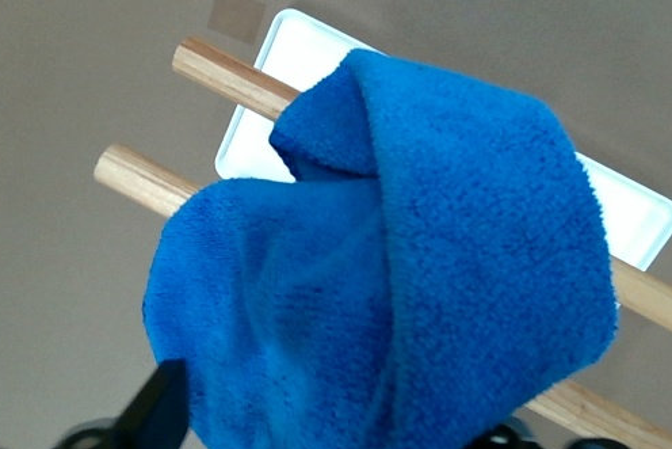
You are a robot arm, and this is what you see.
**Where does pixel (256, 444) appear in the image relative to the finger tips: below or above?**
In the image, pixel (256, 444) is below the finger tips.

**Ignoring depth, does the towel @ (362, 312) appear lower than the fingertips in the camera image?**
No.

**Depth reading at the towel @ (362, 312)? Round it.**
The camera is 5 inches from the towel.

